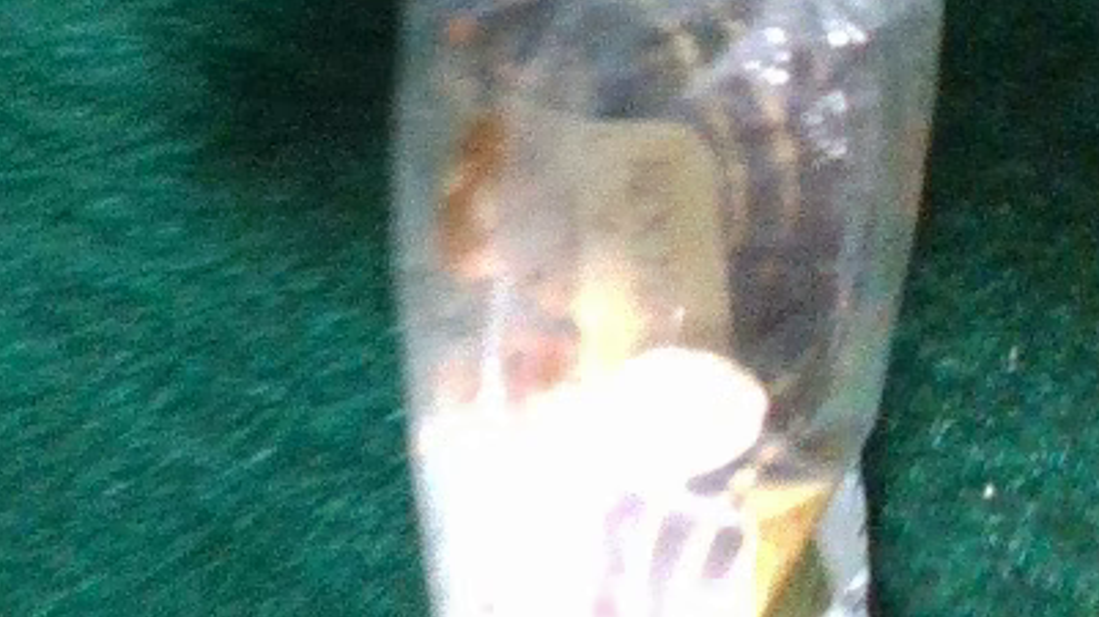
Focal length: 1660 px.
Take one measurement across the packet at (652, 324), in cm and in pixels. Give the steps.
Actual span: about 4.2 cm
Opposite edges: (401, 324), (892, 324)
Span in pixels = 892 - 401 = 491 px
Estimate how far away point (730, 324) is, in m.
0.13
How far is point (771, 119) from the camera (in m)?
0.13
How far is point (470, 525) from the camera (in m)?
0.15
